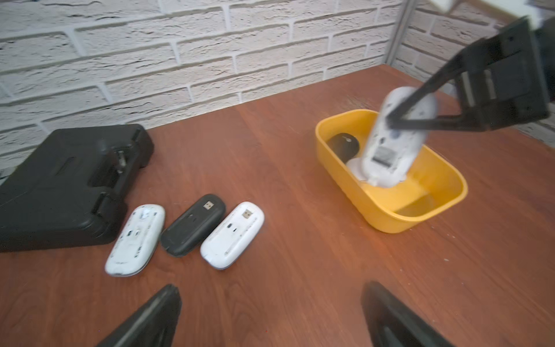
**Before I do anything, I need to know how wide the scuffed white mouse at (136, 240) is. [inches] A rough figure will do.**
2

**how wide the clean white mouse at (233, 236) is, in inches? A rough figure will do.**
2

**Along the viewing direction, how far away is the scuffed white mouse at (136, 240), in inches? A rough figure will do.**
12

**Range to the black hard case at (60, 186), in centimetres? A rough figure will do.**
31

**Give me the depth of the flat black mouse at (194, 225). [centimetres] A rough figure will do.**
31

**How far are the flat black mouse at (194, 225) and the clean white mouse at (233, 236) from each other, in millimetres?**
66

